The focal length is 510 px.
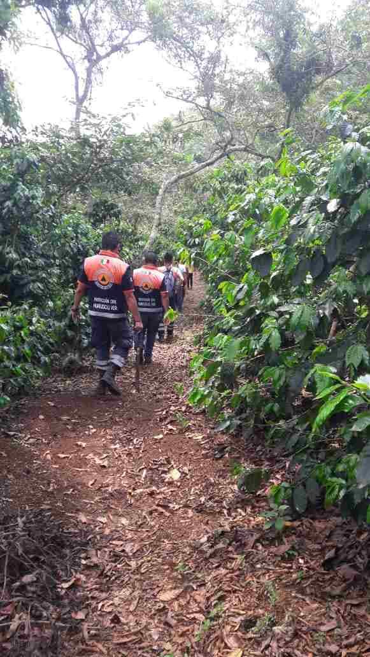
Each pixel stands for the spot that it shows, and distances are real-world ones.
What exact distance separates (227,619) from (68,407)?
346 cm

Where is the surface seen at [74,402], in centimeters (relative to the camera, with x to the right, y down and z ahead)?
(-129, 86, 593)

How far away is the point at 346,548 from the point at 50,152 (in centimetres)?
751

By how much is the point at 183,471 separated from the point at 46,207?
164 inches

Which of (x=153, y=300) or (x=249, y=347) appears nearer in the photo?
(x=249, y=347)

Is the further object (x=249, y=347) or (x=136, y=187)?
(x=136, y=187)

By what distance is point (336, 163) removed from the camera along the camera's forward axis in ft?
7.68

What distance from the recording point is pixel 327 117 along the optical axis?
115 inches

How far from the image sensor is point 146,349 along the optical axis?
8258mm

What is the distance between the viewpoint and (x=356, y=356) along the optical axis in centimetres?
243

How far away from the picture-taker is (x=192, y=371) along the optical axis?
180 inches

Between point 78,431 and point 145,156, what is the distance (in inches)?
252

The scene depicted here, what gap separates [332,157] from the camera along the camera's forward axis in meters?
3.04

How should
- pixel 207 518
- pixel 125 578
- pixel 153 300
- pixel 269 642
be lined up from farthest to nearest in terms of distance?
pixel 153 300
pixel 207 518
pixel 125 578
pixel 269 642

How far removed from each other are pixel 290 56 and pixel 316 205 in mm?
13091

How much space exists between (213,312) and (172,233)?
8.84 meters

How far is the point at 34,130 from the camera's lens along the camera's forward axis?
27.8 feet

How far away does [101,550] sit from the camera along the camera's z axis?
332cm

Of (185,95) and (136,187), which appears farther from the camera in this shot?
(185,95)

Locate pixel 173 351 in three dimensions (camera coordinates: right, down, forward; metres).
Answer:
(-0.22, 0.45, 9.89)

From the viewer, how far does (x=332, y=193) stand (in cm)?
254

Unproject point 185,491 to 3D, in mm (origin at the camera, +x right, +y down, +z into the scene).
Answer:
(0, 1330, 4121)

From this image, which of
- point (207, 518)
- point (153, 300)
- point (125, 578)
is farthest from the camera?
point (153, 300)
